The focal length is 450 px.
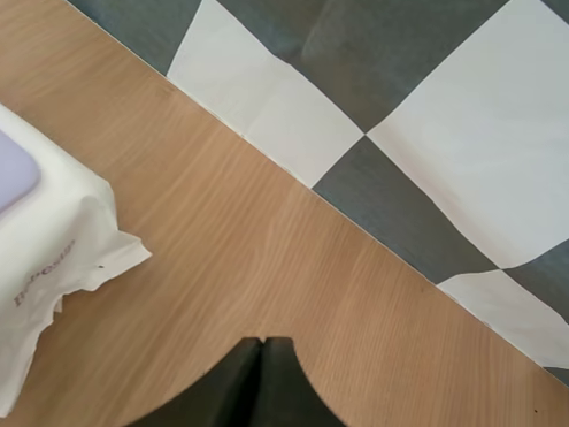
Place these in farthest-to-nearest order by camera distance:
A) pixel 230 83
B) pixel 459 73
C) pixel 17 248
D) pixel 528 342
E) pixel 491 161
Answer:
1. pixel 528 342
2. pixel 230 83
3. pixel 491 161
4. pixel 459 73
5. pixel 17 248

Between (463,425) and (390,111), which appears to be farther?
(463,425)

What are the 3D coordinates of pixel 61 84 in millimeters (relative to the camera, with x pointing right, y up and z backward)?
(-161, 93, -337)

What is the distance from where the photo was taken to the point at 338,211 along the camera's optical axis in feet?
1.357

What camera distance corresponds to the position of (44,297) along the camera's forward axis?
231 millimetres

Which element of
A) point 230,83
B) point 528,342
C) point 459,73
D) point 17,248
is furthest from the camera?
point 528,342

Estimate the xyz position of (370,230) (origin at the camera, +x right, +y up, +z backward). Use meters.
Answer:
(0.081, -0.016, -0.415)

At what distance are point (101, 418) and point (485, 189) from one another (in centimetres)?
28.4

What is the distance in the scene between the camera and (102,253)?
0.261 meters

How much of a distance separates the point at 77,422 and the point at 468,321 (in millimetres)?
350

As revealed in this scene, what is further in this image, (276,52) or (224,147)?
(224,147)

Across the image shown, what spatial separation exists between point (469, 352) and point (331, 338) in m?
0.159

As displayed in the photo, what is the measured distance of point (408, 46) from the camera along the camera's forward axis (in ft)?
0.859

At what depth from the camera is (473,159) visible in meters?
0.297

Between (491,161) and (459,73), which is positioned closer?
(459,73)

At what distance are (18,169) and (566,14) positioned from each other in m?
0.275

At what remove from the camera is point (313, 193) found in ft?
1.340

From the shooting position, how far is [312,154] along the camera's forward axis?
1.253ft

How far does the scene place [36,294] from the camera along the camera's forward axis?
224 mm

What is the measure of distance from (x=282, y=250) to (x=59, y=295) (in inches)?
6.65

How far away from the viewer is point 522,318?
395mm

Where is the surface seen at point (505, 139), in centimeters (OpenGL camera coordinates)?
(14.1, 4.7, -27.5)

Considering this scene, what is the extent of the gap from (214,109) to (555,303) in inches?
13.07
